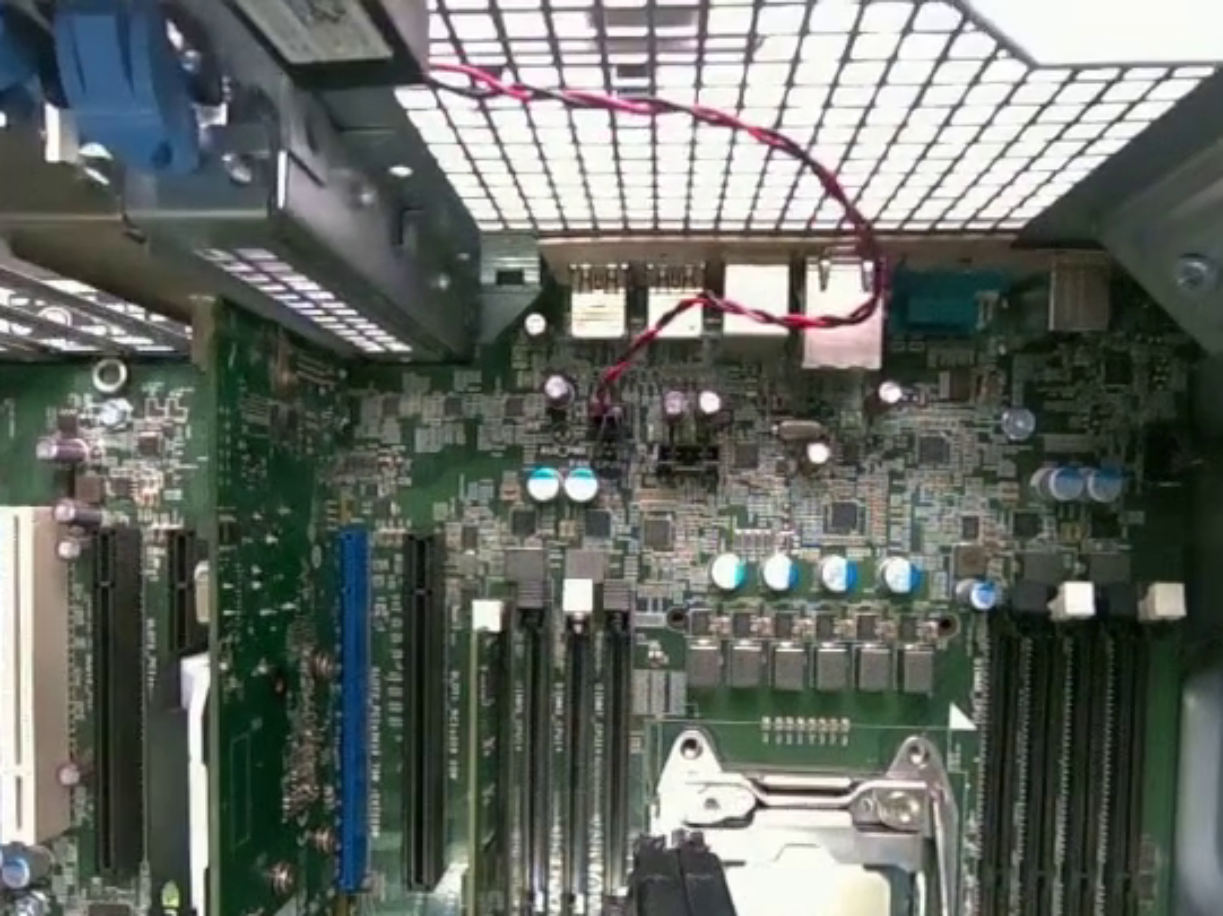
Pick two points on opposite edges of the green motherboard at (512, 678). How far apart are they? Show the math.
Actual span ≈ 28.1 cm
Edges: (70, 698), (1179, 650)
Apparent span = sqrt((1179 - 70)^2 + (698 - 650)^2) = 1110 px
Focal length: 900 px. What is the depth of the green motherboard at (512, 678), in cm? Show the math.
Distance from the camera = focal length * actual span / apparent span = 900 * 28.1 / 1110 = 22.8 cm
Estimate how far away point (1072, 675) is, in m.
0.217
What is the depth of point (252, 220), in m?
0.118
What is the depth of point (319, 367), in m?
0.200
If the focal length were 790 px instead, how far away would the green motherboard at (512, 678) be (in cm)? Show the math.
Distance from the camera = focal length * actual span / apparent span = 790 * 28.1 / 1110 = 20.0 cm
